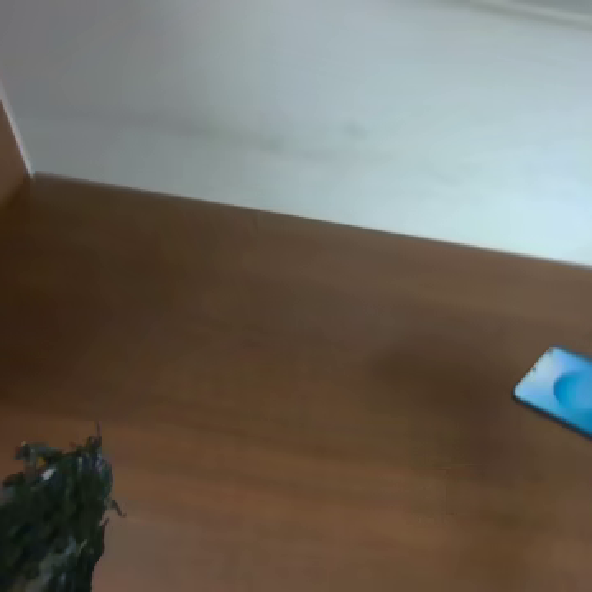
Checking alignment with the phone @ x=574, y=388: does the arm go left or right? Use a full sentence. To line up with the phone, the gripper must shift right.
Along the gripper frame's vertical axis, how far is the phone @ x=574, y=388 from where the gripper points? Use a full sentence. The gripper's vertical error to the phone @ x=574, y=388, expressed in its own frame, is 0.215 m down.
